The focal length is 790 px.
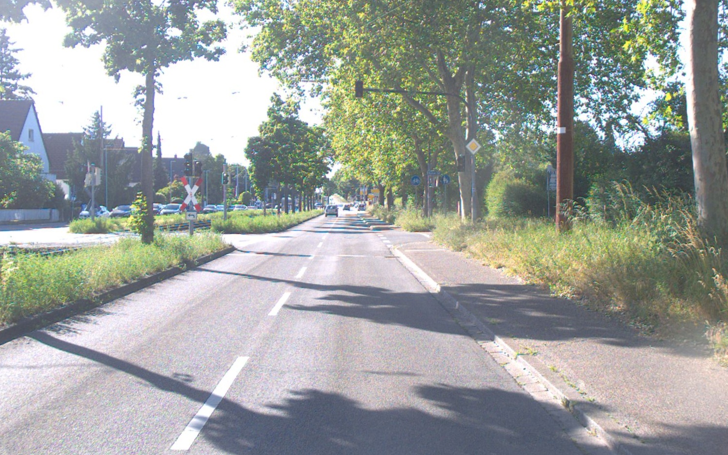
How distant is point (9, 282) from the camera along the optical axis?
390 inches

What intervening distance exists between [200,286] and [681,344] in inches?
364

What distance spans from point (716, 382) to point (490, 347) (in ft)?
8.93

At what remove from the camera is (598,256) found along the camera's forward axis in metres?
12.3

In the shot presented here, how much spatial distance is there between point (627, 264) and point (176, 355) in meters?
5.81

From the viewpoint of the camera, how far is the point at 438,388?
22.0 ft

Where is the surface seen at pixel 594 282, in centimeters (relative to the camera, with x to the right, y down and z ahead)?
(339, 77, 1168)

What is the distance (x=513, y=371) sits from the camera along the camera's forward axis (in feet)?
24.1

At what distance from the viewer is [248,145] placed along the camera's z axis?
49.6m

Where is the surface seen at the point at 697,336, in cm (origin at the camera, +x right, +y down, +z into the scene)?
(342, 106, 812)

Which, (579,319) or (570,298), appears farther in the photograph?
(570,298)

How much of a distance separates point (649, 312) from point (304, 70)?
23.5 metres

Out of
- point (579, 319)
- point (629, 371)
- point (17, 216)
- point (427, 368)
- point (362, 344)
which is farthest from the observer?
point (17, 216)

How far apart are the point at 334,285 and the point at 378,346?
21.7 ft

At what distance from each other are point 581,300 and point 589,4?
5.24 metres

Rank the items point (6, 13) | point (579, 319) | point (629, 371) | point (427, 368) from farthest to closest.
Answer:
point (6, 13) > point (579, 319) > point (427, 368) > point (629, 371)

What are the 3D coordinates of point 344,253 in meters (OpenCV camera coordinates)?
(-0.61, 0.77, 24.54)

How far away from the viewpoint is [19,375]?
711 cm

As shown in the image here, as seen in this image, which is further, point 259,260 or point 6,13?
point 259,260

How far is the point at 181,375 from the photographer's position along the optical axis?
7128 mm

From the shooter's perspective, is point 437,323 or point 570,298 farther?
point 570,298

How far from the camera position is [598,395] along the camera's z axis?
20.0 feet

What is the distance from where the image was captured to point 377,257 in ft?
75.2
